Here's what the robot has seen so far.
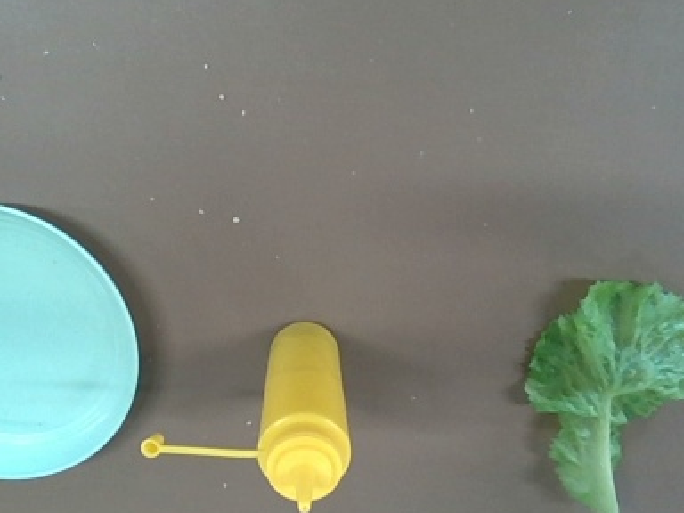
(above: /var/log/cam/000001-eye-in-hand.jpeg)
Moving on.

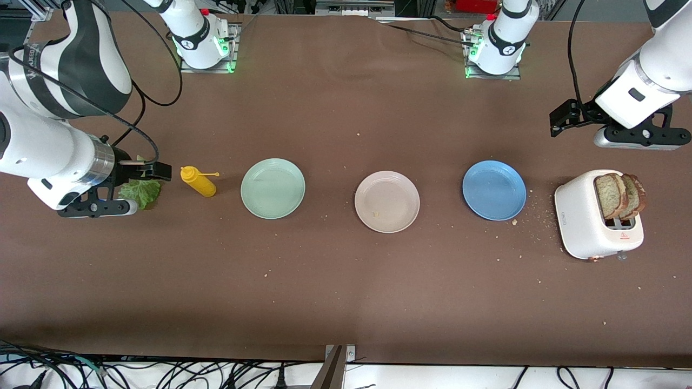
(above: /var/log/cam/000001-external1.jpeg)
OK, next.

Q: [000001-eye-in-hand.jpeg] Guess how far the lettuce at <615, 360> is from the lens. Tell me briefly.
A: 18.1 in from the camera.
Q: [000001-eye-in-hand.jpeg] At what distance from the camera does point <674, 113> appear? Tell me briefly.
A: Point <674, 113> sits about 17.3 in away.
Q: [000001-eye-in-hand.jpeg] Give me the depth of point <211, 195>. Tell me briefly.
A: It's about 17.5 in away.
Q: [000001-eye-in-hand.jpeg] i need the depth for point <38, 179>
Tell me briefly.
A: Point <38, 179> sits about 17.2 in away.
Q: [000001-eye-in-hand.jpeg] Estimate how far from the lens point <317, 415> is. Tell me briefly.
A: 13.5 in from the camera.
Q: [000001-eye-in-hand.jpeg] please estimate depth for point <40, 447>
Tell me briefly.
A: I'd estimate 18.7 in.
